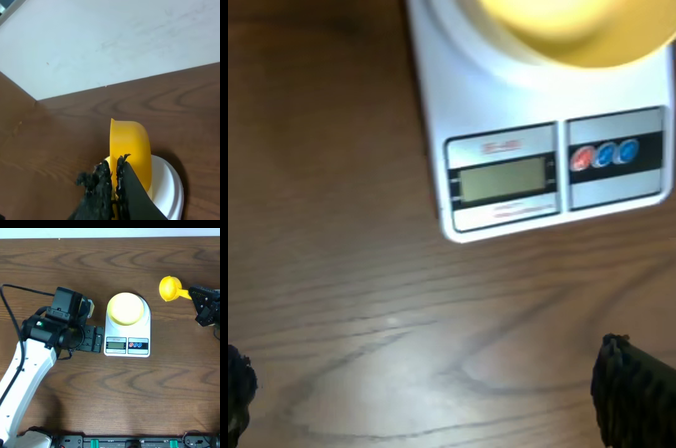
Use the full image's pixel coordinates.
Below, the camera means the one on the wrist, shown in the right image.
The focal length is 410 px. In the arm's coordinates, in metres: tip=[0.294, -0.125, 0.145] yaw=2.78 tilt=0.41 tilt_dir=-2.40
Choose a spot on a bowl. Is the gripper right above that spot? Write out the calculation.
Bowl: at (589, 25)
Spot straight below the gripper: (374, 257)
Error right in the image ≈ 0.108 m
Error up in the image ≈ 0.127 m
Image right, in the arm's axes = (cos(yaw), sin(yaw)) = (cos(2.78), sin(2.78)) = (-0.935, 0.354)
Image up, in the arm's axes = (-sin(yaw), cos(yaw)) = (-0.354, -0.935)
Move = error right × image right + error up × image up = 0.108 × (-0.935, 0.354) + 0.127 × (-0.354, -0.935) = (-0.146, -0.081) m
Goal = tip + move = (0.294, -0.125) + (-0.146, -0.081) = (0.148, -0.206) m
Length of the move = √((-0.146)² + (-0.081)²) = 0.167 m
Lined up (within 0.02 m)? 0.167 ≥ 0.02, so no
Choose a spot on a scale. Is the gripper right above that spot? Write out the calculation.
Scale: at (545, 174)
Spot straight below the gripper: (374, 257)
Error right in the image ≈ 0.100 m
Error up in the image ≈ 0.050 m
Image right, in the arm's axes = (cos(yaw), sin(yaw)) = (cos(2.78), sin(2.78)) = (-0.935, 0.354)
Image up, in the arm's axes = (-sin(yaw), cos(yaw)) = (-0.354, -0.935)
Move = error right × image right + error up × image up = 0.100 × (-0.935, 0.354) + 0.050 × (-0.354, -0.935) = (-0.111, -0.011) m
Goal = tip + move = (0.294, -0.125) + (-0.111, -0.011) = (0.183, -0.136) m
Length of the move = √((-0.111)² + (-0.011)²) = 0.112 m
Lined up (within 0.02 m)? 0.112 ≥ 0.02, so no
